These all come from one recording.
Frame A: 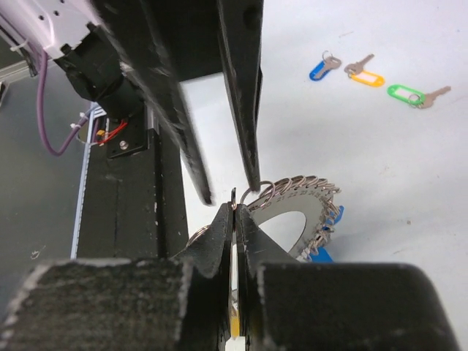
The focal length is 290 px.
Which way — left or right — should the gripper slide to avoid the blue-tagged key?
left
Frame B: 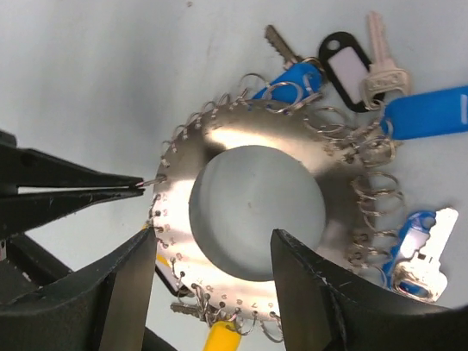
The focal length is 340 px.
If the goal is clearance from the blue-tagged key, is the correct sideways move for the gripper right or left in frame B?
left
